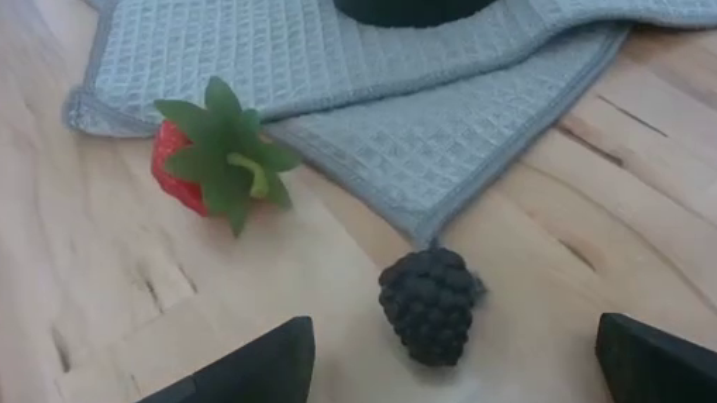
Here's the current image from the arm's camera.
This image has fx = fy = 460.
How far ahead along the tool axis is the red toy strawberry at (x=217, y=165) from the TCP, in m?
0.029 metres

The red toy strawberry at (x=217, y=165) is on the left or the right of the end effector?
Left

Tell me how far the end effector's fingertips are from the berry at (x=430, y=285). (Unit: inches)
0.6 inches

